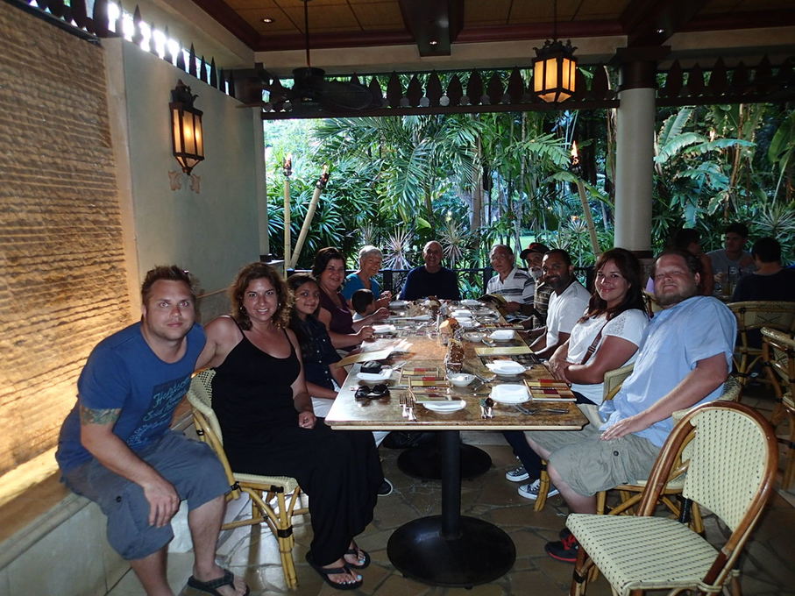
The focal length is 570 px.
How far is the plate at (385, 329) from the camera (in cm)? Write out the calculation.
Endpoints: (373, 329), (396, 329)
Actual size: about 14.6 cm
Size in pixels = 396 - 373 = 23 px
Distance = focal length * actual size / size in pixels = 570 * 14.6 / 23 = 361.8 cm
